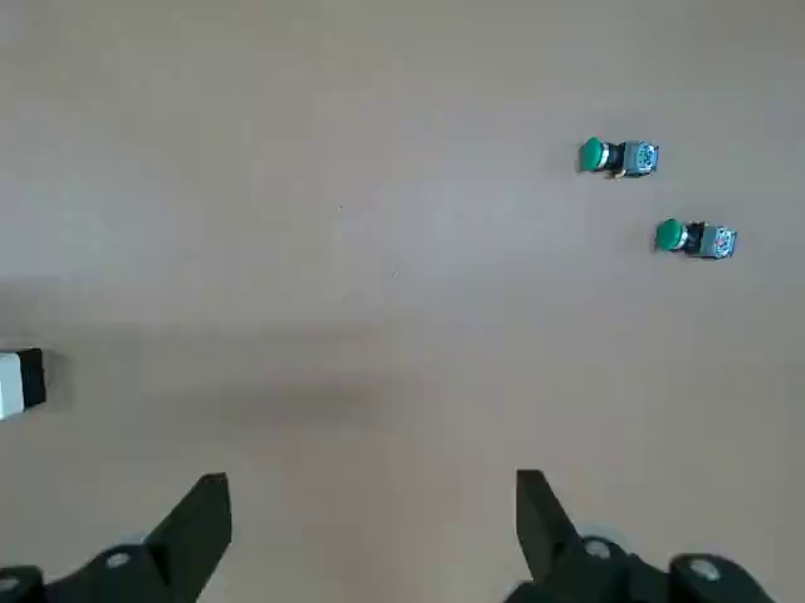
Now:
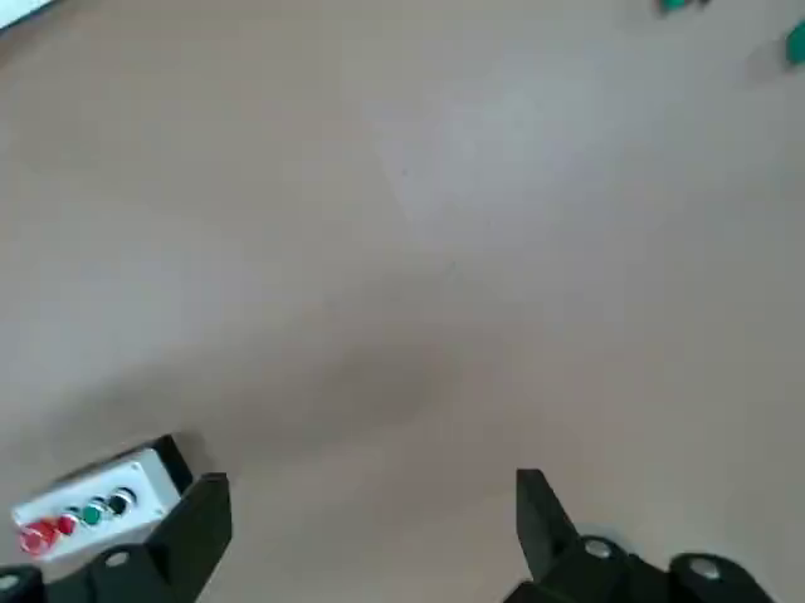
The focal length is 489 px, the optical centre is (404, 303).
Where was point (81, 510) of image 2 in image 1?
out of view
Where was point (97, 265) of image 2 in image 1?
[43, 174]
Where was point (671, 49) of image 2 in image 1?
[575, 201]
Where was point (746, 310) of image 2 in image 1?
[565, 424]
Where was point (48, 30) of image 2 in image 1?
out of view
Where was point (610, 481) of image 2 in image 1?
[412, 529]
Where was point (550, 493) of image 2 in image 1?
on the gripper
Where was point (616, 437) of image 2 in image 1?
[430, 492]
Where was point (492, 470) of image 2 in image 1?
[317, 484]
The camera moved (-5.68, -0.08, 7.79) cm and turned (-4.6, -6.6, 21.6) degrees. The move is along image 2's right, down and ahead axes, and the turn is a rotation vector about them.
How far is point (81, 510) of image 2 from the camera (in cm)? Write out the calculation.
In image 1: out of view, so can't triangulate
Estimated depth ≈ 52.3 cm
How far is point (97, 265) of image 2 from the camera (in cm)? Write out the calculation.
In image 1: (43, 174)
Lens distortion: small
Corrected for the turn = (43, 174) rotated by (4.6, 6.6, -21.6) degrees = (92, 268)
Disparity in x = 92 − 97 = -5 px, too small to triangulate
Estimated depth ≈ 54.3 cm
